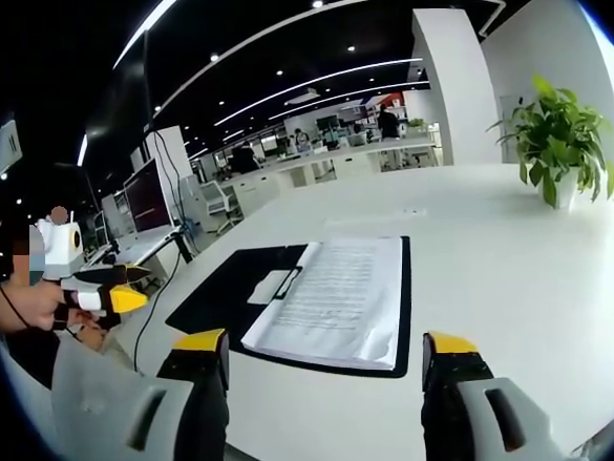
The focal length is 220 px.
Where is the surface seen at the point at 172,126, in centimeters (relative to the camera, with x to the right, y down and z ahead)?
(-302.1, -233.4, 388.9)

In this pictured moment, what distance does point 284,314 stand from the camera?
324 millimetres

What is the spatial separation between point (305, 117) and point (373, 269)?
238.79 inches

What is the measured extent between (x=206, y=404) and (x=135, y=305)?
0.630ft

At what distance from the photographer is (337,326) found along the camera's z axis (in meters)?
0.272

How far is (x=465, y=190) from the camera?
1.937ft

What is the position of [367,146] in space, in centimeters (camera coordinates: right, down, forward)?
(82.0, -116.2, 281.2)

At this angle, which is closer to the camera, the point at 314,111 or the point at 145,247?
the point at 145,247

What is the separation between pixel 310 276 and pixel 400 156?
4.401m

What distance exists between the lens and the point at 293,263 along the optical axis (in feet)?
1.618

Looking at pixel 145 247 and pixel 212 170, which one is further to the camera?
pixel 212 170

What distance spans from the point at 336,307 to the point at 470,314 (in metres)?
0.195

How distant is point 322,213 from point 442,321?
1.830ft

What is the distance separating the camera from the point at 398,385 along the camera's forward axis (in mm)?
177

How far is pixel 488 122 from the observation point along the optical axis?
1.771 metres

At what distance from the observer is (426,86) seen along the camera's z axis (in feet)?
15.624

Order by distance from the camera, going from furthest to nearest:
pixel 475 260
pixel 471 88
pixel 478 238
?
pixel 471 88, pixel 478 238, pixel 475 260

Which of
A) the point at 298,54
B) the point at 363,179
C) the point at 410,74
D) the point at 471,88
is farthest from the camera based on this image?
the point at 410,74

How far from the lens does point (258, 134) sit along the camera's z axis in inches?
217.09

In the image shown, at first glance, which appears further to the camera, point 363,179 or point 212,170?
point 212,170

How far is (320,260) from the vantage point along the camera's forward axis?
440 millimetres

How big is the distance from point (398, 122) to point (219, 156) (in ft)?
14.332

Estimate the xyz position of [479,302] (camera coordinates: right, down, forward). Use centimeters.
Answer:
(23.7, 9.8, 22.6)
